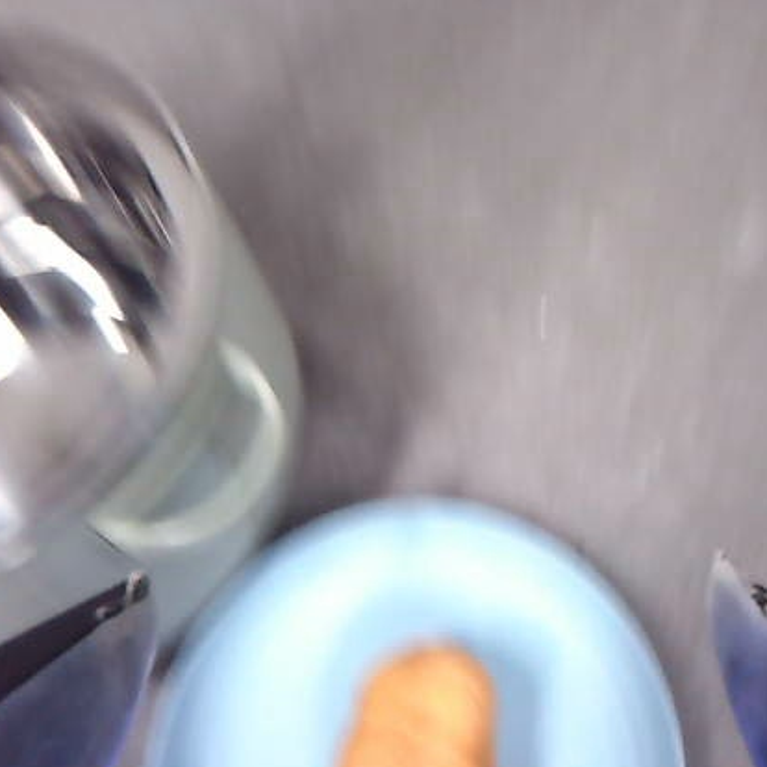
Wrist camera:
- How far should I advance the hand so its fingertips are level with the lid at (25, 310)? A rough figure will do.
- 0.28 metres.
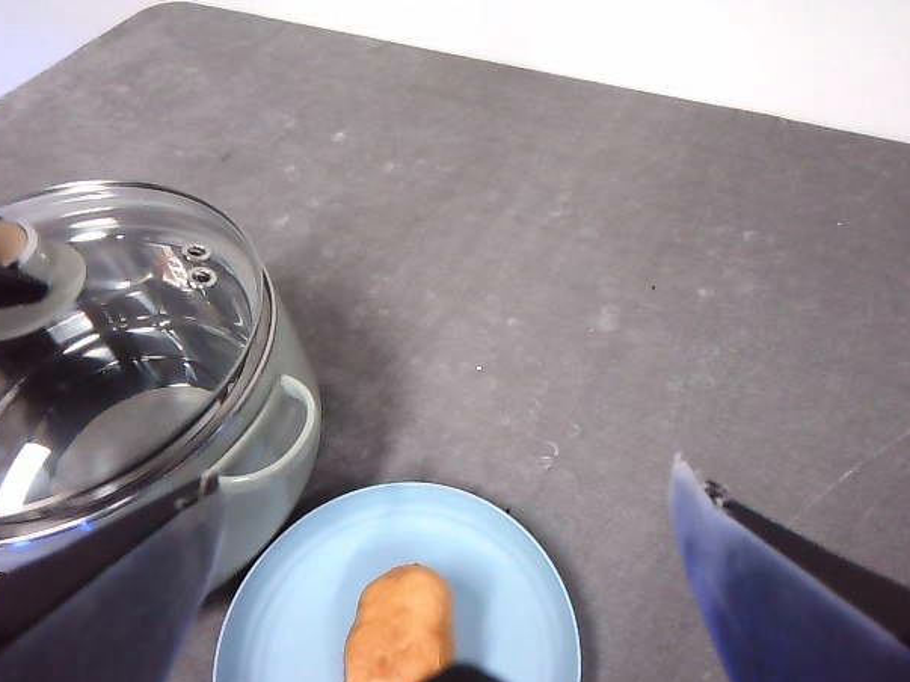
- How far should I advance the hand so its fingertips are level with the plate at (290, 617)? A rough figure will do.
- 0.20 metres.
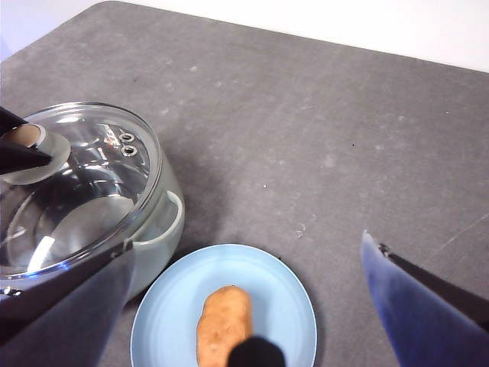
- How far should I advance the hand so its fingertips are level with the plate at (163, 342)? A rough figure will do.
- 0.18 metres.
